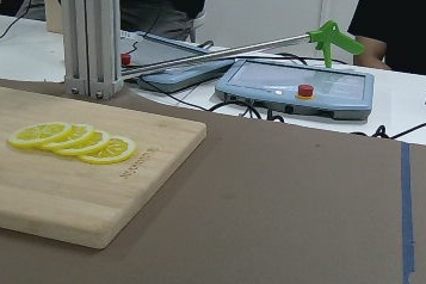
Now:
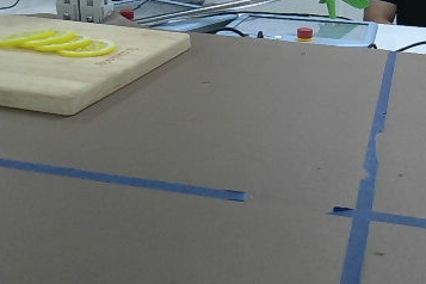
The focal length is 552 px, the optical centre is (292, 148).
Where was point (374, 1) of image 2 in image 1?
[365, 41]
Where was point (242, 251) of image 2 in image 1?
out of view
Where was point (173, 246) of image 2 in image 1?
out of view
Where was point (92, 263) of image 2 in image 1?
out of view
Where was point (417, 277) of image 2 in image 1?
out of view
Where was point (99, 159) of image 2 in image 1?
out of view
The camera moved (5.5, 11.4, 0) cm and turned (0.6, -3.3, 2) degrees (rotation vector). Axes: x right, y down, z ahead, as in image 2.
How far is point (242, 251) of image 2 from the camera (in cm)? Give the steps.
In image 1: out of view, so can't triangulate
Depth by eye ≈ 28.5 cm
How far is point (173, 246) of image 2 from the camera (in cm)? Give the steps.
In image 1: out of view, so can't triangulate
Depth by eye ≈ 28.6 cm
